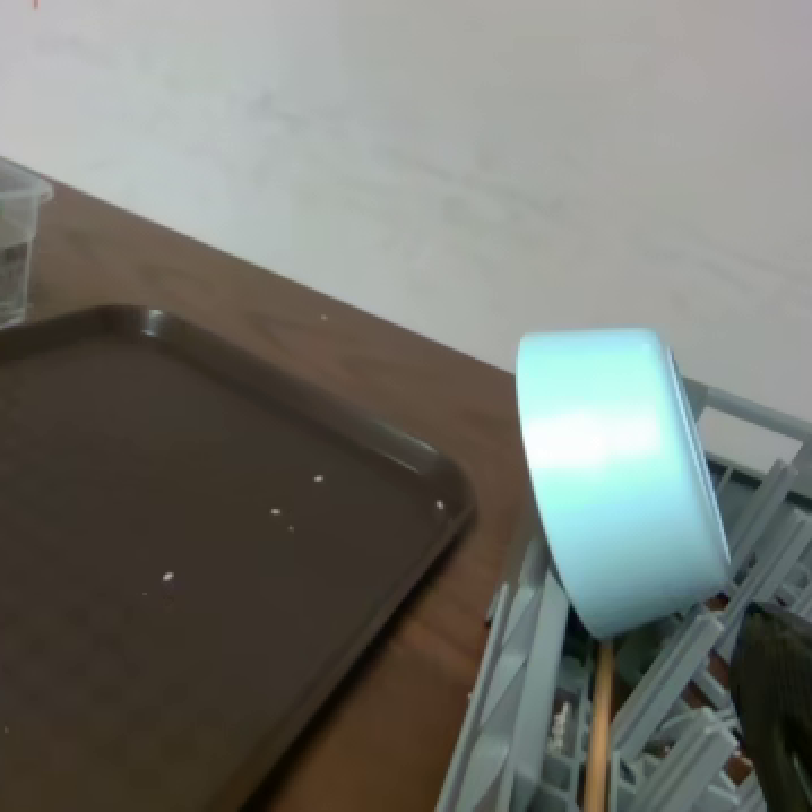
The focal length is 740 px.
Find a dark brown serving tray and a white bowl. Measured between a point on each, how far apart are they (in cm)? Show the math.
Dark brown serving tray: at (78, 476), depth ≈ 37.7 cm
White bowl: at (609, 430), depth ≈ 23.3 cm
Gap across the image ≈ 22.6 cm
Depth gap = 37.7 − 23.3 = 14.4 cm
Straight-line distance = √(gap across the image² + depth gap²) = √(22.6² + 14.4²) = 26.8 cm
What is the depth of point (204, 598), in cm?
32.7
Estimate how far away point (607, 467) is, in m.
0.23
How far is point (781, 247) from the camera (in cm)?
52.1
